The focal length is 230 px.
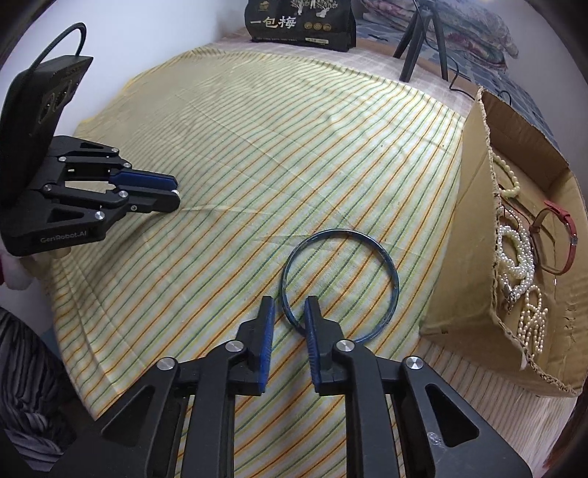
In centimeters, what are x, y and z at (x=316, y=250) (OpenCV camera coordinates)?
(1.6, 0.4, 13.5)

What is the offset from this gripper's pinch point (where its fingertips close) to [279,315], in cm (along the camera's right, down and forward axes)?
(-0.6, 0.3, -0.8)

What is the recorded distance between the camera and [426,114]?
0.193 m

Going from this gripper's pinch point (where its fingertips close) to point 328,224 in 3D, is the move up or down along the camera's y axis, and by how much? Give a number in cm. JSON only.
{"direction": "up", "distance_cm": 4.9}

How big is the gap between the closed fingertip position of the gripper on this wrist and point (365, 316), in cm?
4.3

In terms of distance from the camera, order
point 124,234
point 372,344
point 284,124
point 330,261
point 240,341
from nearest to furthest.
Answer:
point 240,341
point 372,344
point 330,261
point 124,234
point 284,124

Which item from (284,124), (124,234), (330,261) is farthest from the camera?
(284,124)

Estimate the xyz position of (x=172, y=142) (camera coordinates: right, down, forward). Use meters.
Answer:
(-0.122, -0.106, 0.195)

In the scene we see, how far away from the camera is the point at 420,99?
206 mm

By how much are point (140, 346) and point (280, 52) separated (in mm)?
459

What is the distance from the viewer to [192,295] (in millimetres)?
128

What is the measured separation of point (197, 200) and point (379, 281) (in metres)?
0.138

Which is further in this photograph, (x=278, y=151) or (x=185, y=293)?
(x=278, y=151)

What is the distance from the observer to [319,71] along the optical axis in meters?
0.241

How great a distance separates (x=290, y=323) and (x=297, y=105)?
0.205 metres

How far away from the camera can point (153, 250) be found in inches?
5.69

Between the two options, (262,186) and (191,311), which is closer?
(191,311)

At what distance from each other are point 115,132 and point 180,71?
6.87 inches

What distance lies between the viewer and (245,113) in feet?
0.667

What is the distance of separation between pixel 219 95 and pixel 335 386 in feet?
0.991

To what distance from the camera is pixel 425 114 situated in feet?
0.632

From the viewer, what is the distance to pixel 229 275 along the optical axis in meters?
0.132

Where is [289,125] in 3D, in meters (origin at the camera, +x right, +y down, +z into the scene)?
(0.000, -0.109, 0.187)

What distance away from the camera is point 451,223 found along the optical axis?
0.134m

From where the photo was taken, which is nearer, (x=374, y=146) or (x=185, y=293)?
(x=185, y=293)

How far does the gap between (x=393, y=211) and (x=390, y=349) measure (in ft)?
0.291

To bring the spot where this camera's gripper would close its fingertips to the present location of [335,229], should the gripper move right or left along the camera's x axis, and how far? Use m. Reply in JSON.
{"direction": "right", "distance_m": 0.027}
